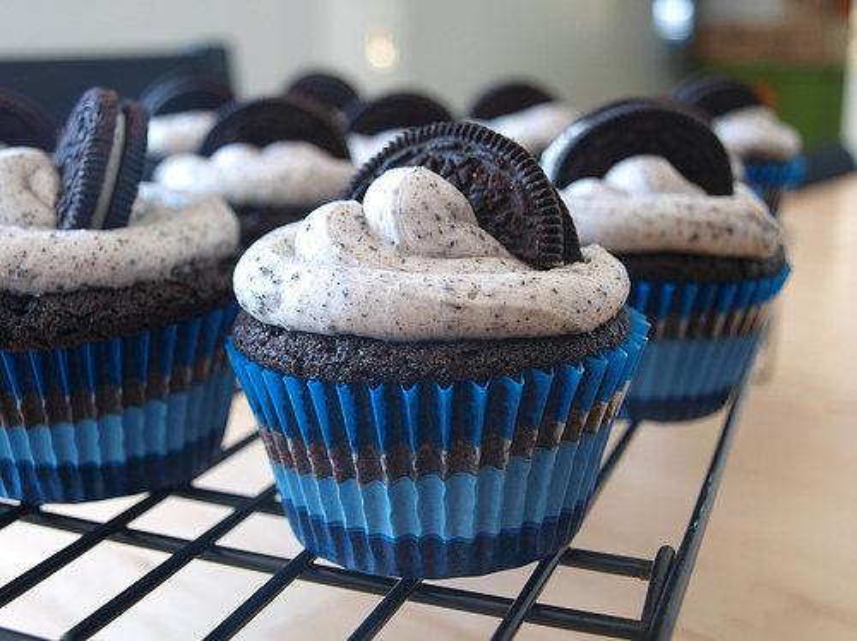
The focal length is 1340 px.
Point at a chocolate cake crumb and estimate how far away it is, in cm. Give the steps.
Position in the image: (413, 355)
Edge pixels: (245, 355), (626, 335)
Apparent span = √((626 - 245)² + (355 - 335)²) = 382 px
Actual span ≈ 6.3 cm
Depth = focal length · actual span / apparent span = 1340 · 6.3 / 382 = 22.1 cm
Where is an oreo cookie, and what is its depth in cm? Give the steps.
Position in the image: (485, 187)
Edge pixels: (395, 139), (576, 235)
Apparent span = √((576 - 395)² + (235 - 139)²) = 205 px
Actual span ≈ 3.6 cm
Depth = focal length · actual span / apparent span = 1340 · 3.6 / 205 = 23.5 cm
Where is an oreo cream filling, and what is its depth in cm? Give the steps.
Position in the image: (110, 173)
Edge pixels: (96, 228), (124, 113)
Apparent span = √((124 - 96)² + (228 - 113)²) = 118 px
Actual span ≈ 2.3 cm
Depth = focal length · actual span / apparent span = 1340 · 2.3 / 118 = 26.1 cm
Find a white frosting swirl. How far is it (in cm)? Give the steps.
Position in the image: (417, 271)
Edge pixels: (242, 257), (626, 288)
Apparent span = √((626 - 242)² + (288 - 257)²) = 385 px
Actual span ≈ 6.5 cm
Depth = focal length · actual span / apparent span = 1340 · 6.5 / 385 = 22.6 cm
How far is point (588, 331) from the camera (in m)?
0.23
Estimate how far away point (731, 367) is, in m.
0.32
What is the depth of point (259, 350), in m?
0.23
